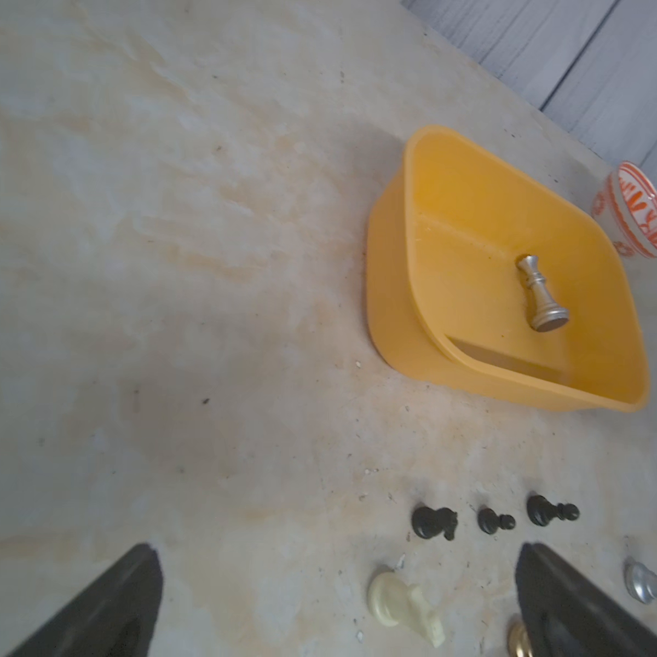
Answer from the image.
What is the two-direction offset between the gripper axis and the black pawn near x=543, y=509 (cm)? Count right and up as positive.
(+16.0, -13.5)

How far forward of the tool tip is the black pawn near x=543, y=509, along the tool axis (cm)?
12.7

